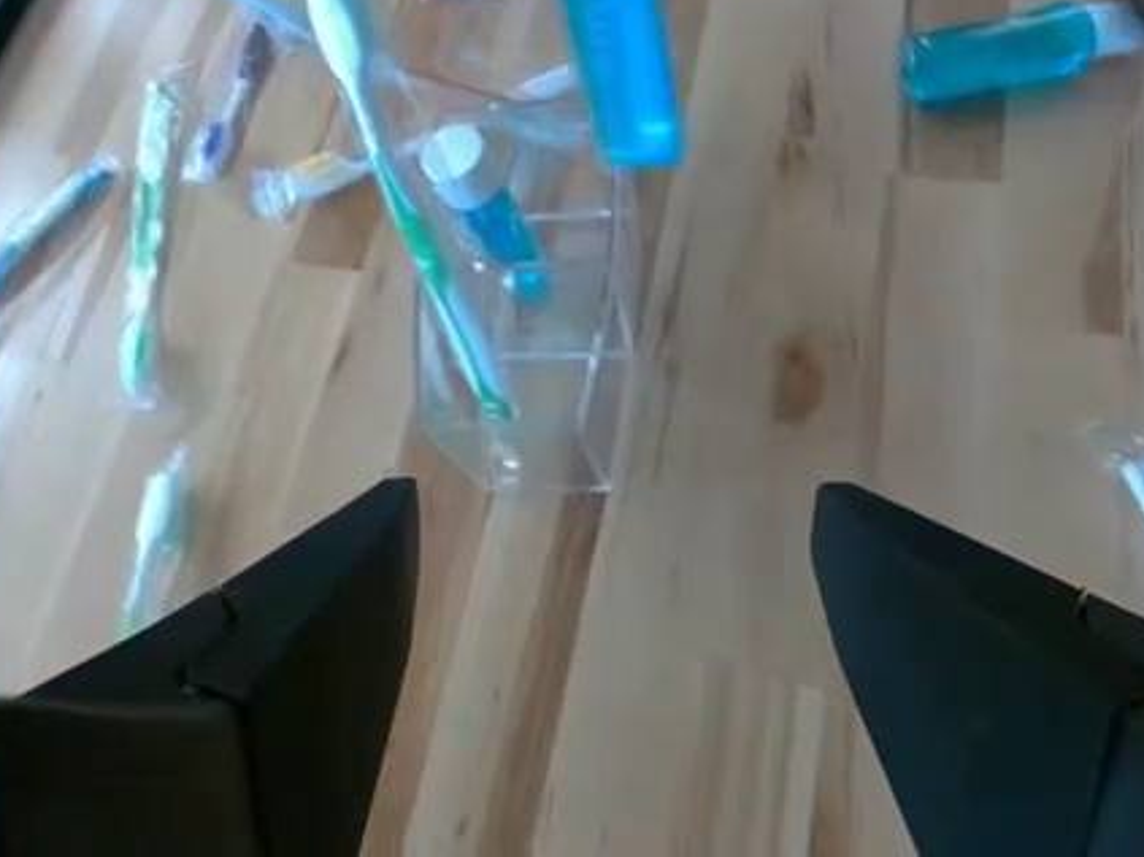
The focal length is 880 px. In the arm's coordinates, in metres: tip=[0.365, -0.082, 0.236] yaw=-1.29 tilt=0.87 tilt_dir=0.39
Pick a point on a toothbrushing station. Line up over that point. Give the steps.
Toothbrushing station: pixel (566, 398)
Spot straight below the gripper: (647, 746)
Error right in the image ≈ -0.024 m
Error up in the image ≈ 0.132 m
Image right, in the arm's axes = (cos(yaw), sin(yaw)) = (cos(-1.29), sin(-1.29)) = (0.277, -0.961)
Image up, in the arm's axes = (-sin(yaw), cos(yaw)) = (0.961, 0.277)
Move = error right · image right + error up · image up = -0.024 · (0.277, -0.961) + 0.132 · (0.961, 0.277) = (0.120, 0.060) m
New position = tip + move = (0.365, -0.082) + (0.120, 0.060) = (0.485, -0.022) m
Length of the move = √(0.120² + 0.060²) = 0.134 m
Already lined up (within 0.02 m)? 0.134 ≥ 0.02, so no
